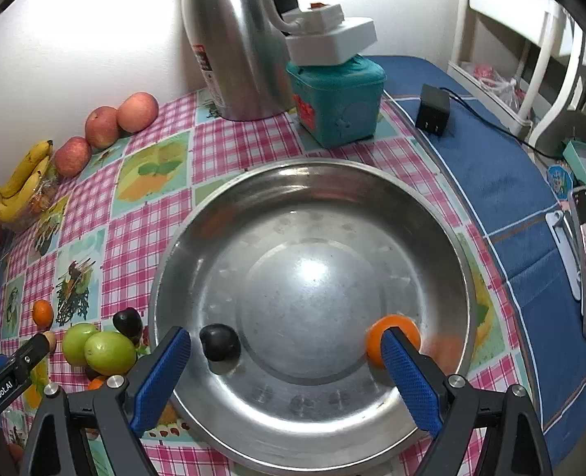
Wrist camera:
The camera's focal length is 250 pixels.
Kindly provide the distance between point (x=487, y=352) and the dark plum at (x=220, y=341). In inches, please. About 8.3 in, straight-line.
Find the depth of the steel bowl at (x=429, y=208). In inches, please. I'd estimate 6.7 in.
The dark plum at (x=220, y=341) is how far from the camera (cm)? Looks like 15.6 cm.
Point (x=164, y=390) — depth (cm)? Roughly 7.3 cm.
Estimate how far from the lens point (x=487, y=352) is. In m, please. 0.142 m from the camera.
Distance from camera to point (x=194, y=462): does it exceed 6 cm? Yes
